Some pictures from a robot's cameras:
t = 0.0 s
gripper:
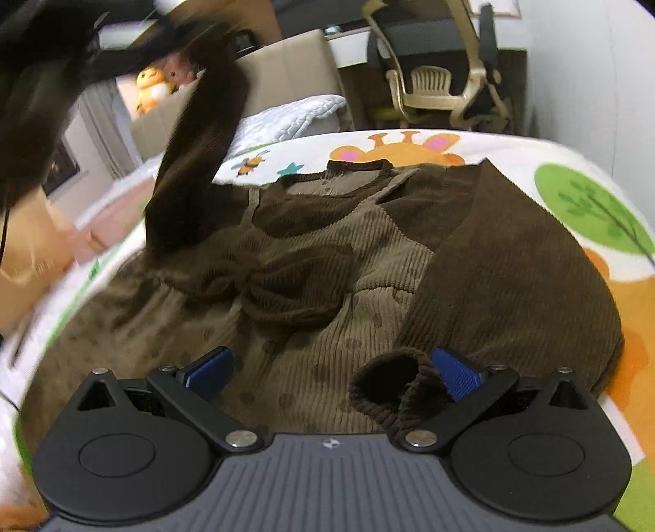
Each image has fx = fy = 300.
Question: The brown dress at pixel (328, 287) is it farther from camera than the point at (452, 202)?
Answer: no

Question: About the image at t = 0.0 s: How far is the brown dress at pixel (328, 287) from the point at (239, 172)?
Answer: 15.0 in

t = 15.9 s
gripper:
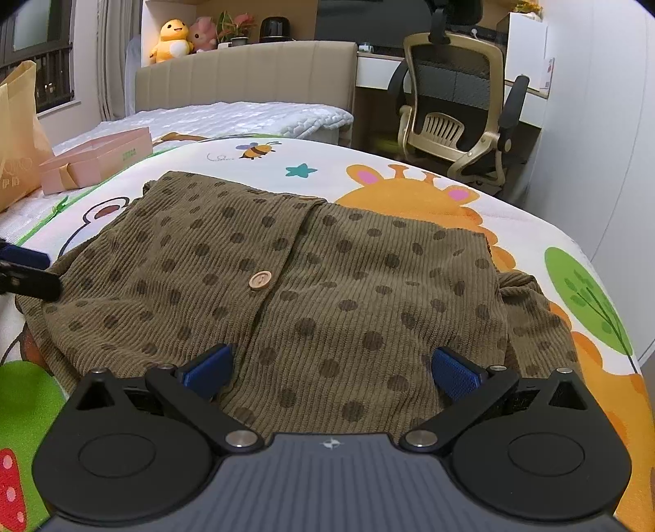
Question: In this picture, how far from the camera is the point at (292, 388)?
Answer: 5.1 in

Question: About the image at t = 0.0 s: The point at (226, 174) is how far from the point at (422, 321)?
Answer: 18.1 in

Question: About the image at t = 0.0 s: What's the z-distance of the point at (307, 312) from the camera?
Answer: 6.9 in

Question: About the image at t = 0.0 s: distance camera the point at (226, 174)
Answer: 19.4 in

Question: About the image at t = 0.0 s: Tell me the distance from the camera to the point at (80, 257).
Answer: 20.4 in

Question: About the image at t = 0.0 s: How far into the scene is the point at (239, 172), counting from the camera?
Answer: 19.0 in

